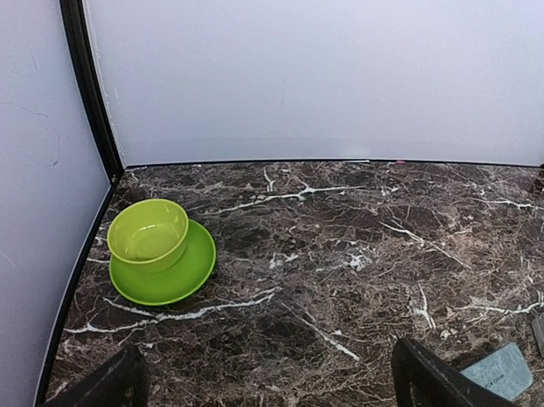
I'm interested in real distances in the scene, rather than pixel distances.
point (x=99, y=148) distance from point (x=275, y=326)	47.7 cm
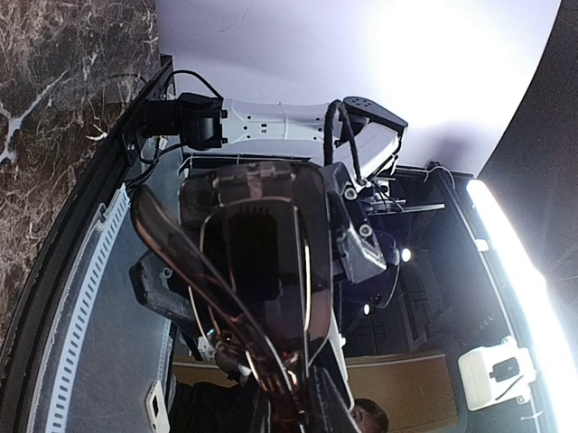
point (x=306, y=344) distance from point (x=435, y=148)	87.3 cm
